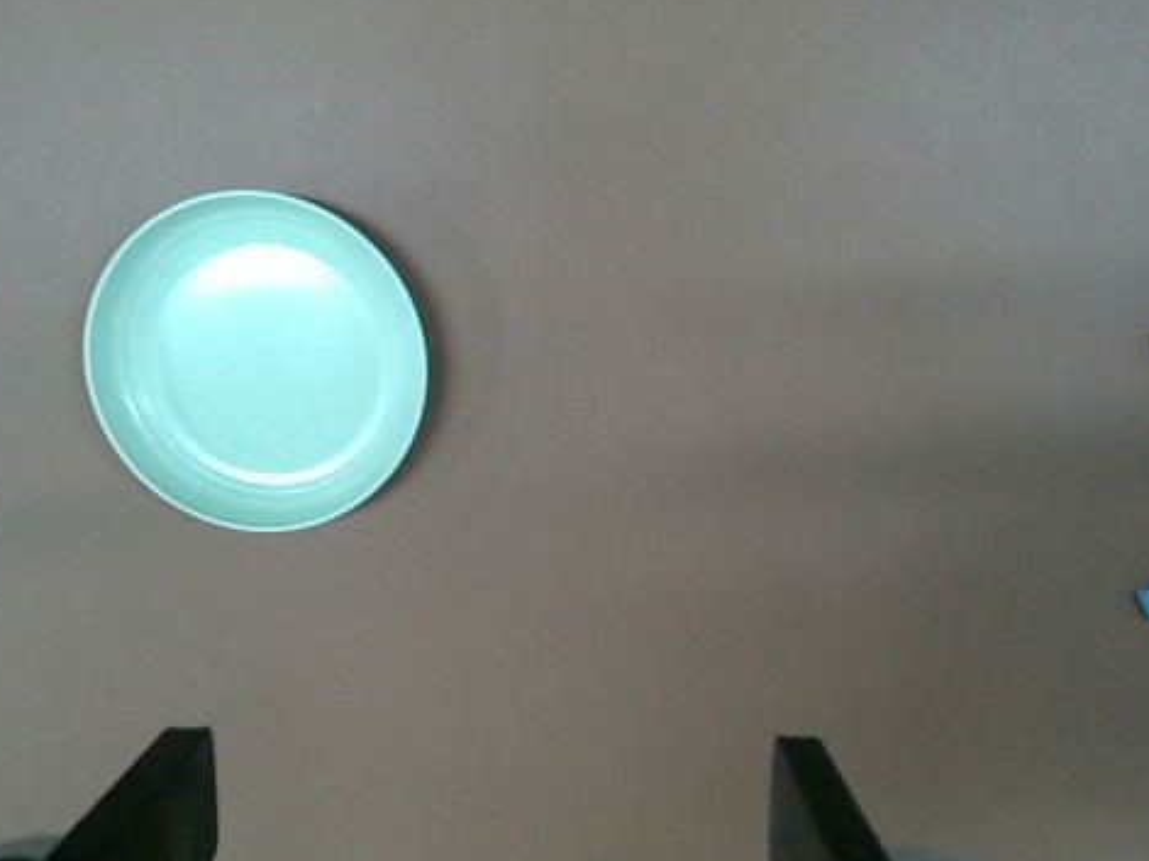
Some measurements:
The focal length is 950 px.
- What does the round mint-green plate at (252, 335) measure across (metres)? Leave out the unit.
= 0.198
